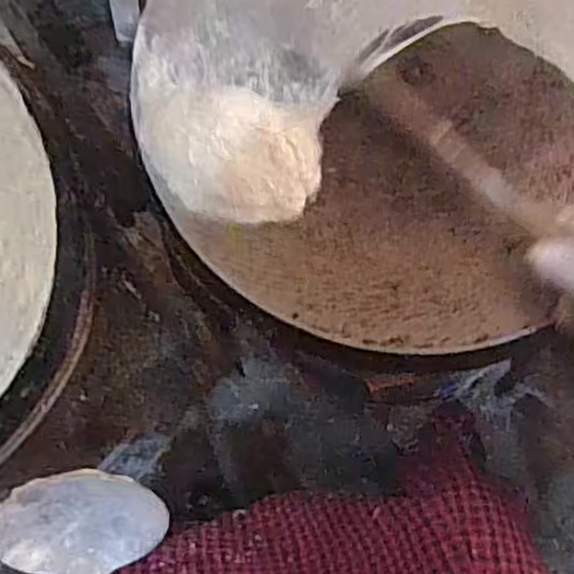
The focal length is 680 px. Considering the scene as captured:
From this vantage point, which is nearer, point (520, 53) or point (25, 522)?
point (25, 522)

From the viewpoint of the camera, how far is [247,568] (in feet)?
1.96

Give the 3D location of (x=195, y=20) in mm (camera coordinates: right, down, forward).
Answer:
(-57, -177, 523)

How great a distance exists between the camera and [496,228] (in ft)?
1.50

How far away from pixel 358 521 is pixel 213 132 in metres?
0.35

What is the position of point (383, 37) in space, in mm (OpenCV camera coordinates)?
(71, -168, 500)

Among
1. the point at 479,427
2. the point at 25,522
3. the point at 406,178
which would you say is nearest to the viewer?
the point at 25,522

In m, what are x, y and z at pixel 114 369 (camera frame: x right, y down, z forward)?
(-0.145, 0.076, 0.617)

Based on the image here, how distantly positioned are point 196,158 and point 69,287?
4.84 inches

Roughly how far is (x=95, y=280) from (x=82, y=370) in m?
0.07

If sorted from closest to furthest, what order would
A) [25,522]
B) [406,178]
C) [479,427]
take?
[25,522] → [406,178] → [479,427]

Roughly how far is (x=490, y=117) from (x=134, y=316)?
35.4 cm

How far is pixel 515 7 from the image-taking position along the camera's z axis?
0.50 m

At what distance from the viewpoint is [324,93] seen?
49.2 centimetres

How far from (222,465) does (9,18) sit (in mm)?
637

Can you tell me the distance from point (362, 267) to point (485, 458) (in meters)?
0.69

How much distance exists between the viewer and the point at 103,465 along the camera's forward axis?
2.239 ft

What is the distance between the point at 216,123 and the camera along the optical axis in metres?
0.48

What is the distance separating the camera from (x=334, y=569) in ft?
1.90

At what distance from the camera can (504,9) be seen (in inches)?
19.75

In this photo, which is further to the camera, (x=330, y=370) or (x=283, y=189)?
(x=330, y=370)

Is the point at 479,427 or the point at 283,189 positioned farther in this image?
the point at 479,427

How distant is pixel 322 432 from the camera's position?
1.09 meters
